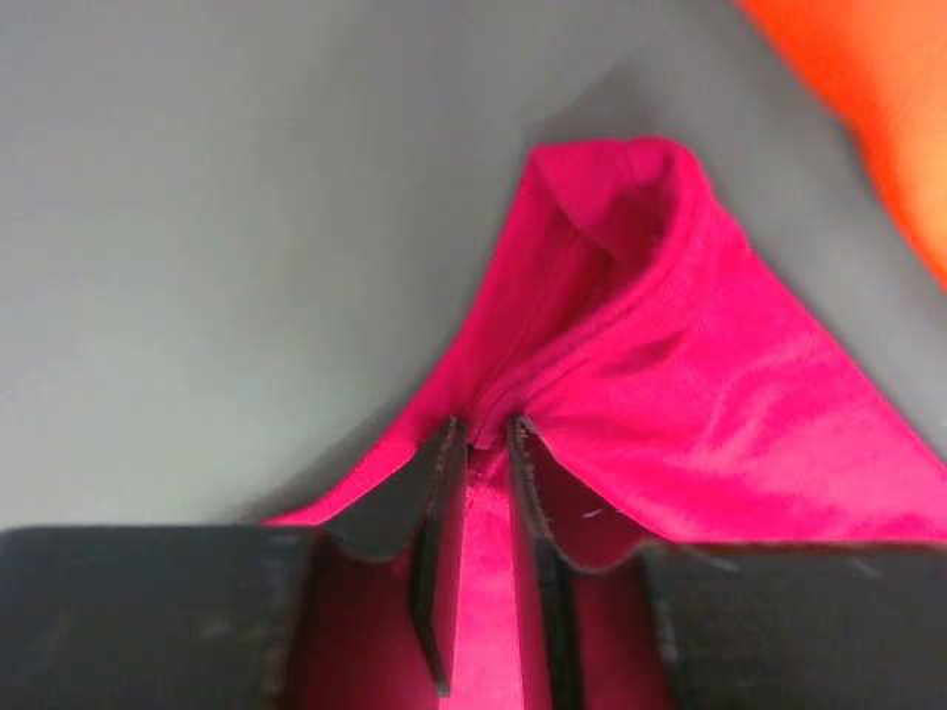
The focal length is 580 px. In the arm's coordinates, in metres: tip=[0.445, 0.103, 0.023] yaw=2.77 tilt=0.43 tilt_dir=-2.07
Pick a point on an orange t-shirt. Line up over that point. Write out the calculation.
Orange t-shirt: pixel (873, 55)
Where the gripper would land: (484, 430)
Offset right in the image ≈ 0.067 m
Offset up in the image ≈ 0.085 m
Image right, in the arm's axes = (cos(yaw), sin(yaw)) = (cos(2.77), sin(2.77)) = (-0.932, 0.363)
Image up, in the arm's axes = (-sin(yaw), cos(yaw)) = (-0.363, -0.932)
Move = offset right · image right + offset up · image up = 0.067 · (-0.932, 0.363) + 0.085 · (-0.363, -0.932) = (-0.093, -0.055) m
Target = tip + move = (0.445, 0.103) + (-0.093, -0.055) = (0.352, 0.048) m
Distance to move = √((-0.093)² + (-0.055)²) = 0.108 m
Lined up before the move (within 0.02 m)? 0.108 ≥ 0.02, so no
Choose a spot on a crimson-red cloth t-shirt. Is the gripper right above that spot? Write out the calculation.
Crimson-red cloth t-shirt: pixel (629, 324)
Where the gripper would land: (484, 430)
Offset right in the image ≈ 0.033 m
Offset up in the image ≈ 0.032 m
Image right, in the arm's axes = (cos(yaw), sin(yaw)) = (cos(2.77), sin(2.77)) = (-0.932, 0.363)
Image up, in the arm's axes = (-sin(yaw), cos(yaw)) = (-0.363, -0.932)
Move = offset right · image right + offset up · image up = 0.033 · (-0.932, 0.363) + 0.032 · (-0.363, -0.932) = (-0.042, -0.018) m
Target = tip + move = (0.445, 0.103) + (-0.042, -0.018) = (0.403, 0.085) m
Distance to move = √((-0.042)² + (-0.018)²) = 0.046 m
Lined up (within 0.02 m)? 0.046 ≥ 0.02, so no
